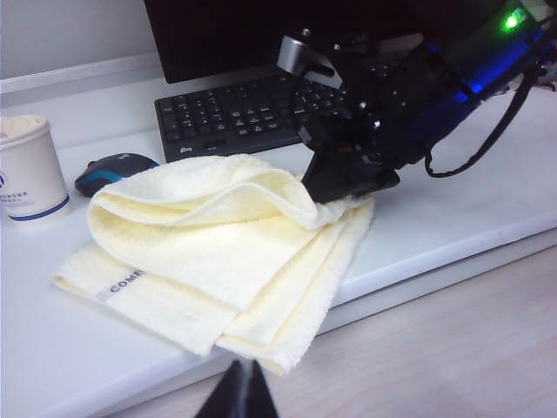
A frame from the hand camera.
Prompt: Does the blue mouse lie closer than 640 millimetres to the tips of the claw?
Response: Yep

Prompt: Along the approach direction, how far is the cloth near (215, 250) past the fingertips? Use millimeters. Leave out the unit.
Response: 178

Prompt: Give the straight-line distance between the paper cup and the tool tip. Use millimeters. Leave out the unit.
Response: 352

Prompt: Work out how far left or right the cloth is from the claw. Use millimeters. Leave out the unit. Count right as positive.
Response: -45

